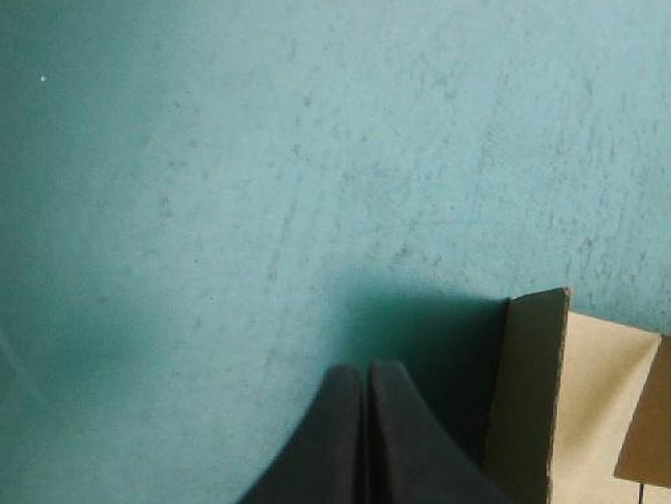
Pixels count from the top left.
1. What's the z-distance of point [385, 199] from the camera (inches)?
About 11.3 in.
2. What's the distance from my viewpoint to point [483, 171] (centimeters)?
About 31.1 cm.
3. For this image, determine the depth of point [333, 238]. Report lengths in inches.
About 10.9 in.
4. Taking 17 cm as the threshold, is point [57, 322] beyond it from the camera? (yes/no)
Yes.
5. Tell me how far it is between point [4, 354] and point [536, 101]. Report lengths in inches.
About 10.2 in.
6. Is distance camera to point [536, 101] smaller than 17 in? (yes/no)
Yes.
